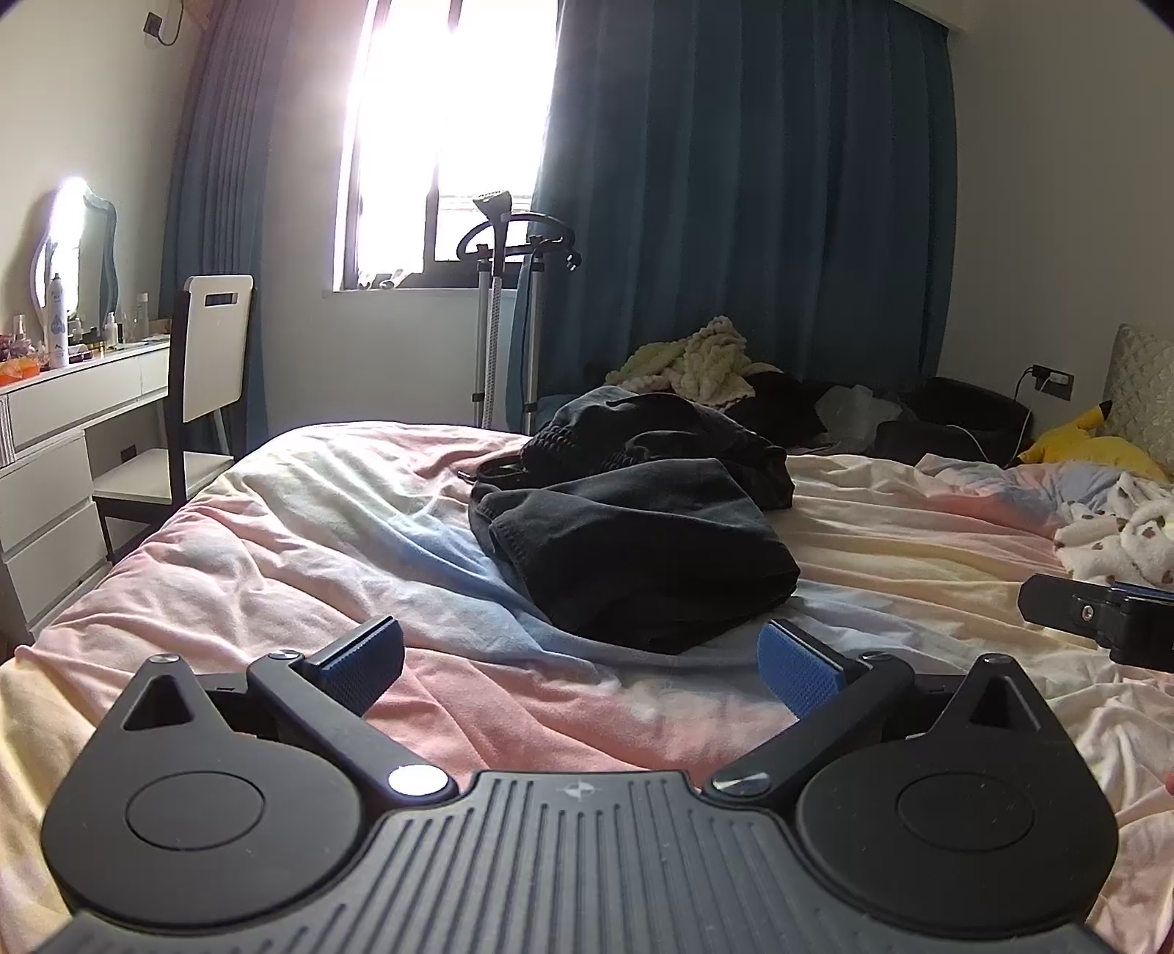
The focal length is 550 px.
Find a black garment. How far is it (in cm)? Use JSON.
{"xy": [658, 555], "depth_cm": 42.3}
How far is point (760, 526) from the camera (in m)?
0.446
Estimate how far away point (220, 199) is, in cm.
144.8
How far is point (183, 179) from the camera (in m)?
1.375
